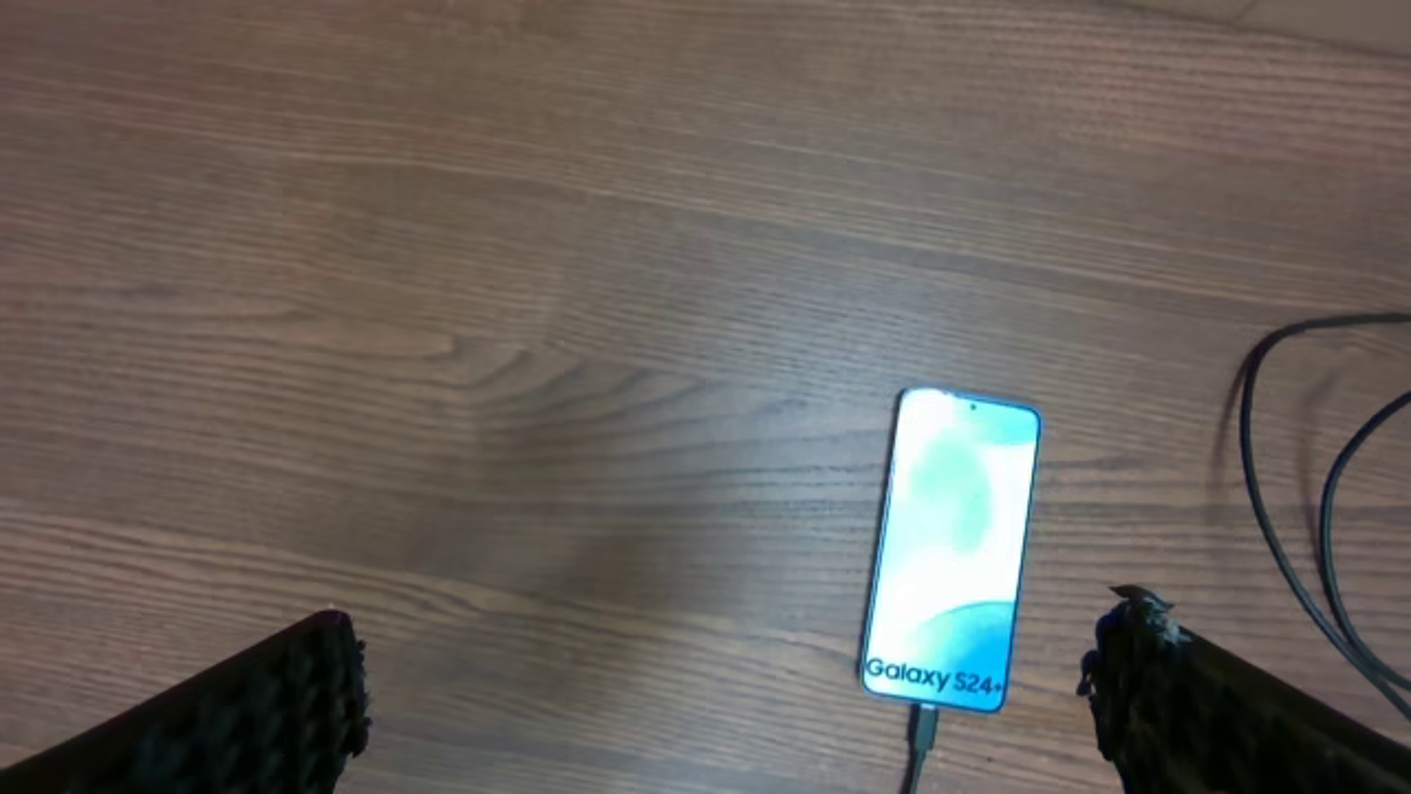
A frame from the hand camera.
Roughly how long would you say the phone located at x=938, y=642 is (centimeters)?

15.7cm.

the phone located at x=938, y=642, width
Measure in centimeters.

7.4cm.

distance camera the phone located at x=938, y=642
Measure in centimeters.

36.2cm.

